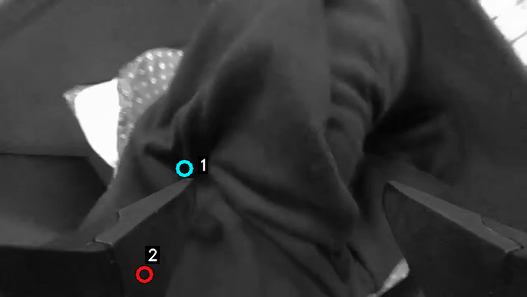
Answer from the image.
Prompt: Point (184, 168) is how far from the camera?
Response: 11.0cm

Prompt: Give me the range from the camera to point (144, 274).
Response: 7.1cm

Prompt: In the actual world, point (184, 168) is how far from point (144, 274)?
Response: 4.7cm

